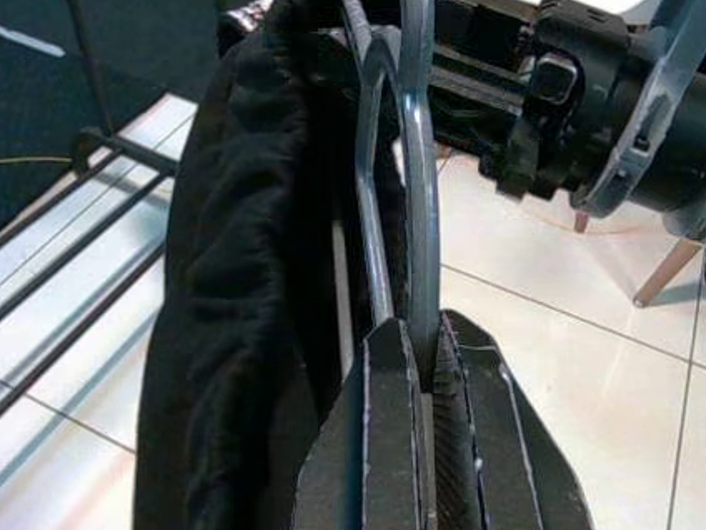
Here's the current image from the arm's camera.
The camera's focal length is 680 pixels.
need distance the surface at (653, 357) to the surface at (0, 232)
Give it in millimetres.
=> 1149
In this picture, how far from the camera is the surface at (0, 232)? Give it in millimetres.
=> 1147
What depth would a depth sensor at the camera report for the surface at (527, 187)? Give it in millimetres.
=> 215
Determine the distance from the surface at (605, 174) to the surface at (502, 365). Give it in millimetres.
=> 153
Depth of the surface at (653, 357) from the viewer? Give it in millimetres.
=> 1177
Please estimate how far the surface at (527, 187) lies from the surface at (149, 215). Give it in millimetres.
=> 1101
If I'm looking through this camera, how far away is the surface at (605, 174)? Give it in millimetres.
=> 218
